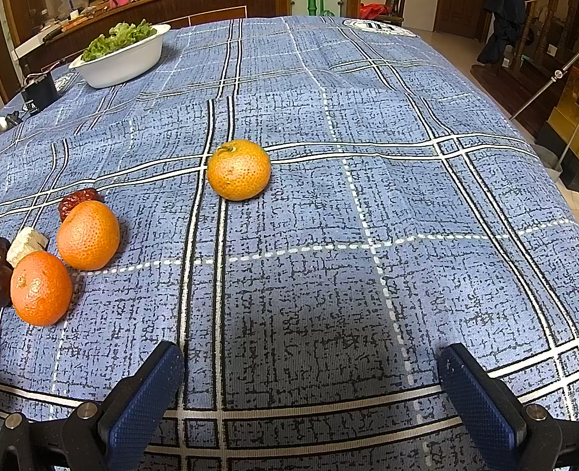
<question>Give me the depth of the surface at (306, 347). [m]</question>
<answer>0.111</answer>
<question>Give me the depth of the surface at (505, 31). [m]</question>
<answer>1.789</answer>
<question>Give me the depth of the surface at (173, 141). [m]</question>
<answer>0.211</answer>
